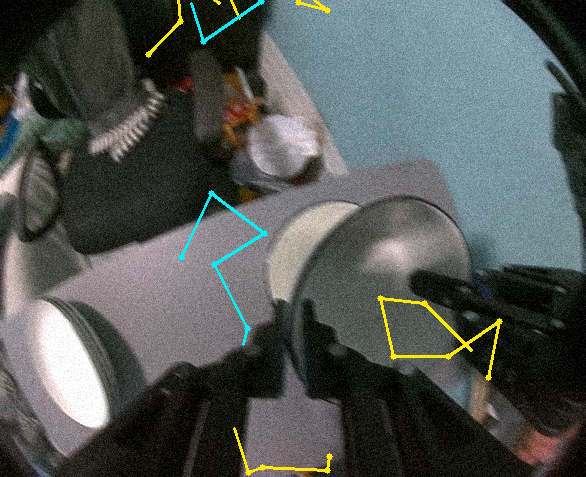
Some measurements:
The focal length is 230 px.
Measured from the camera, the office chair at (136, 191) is 398 mm away.
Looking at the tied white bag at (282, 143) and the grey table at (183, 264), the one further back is the tied white bag.
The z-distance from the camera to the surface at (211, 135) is 282 mm.
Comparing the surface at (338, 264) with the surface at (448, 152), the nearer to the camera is the surface at (338, 264).
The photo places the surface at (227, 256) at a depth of 215 mm.
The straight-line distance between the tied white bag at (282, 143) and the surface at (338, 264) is 513 mm.
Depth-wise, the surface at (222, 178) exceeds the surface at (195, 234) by 635 mm.
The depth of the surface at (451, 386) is 250 mm.
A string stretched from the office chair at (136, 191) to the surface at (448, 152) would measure 585 mm.
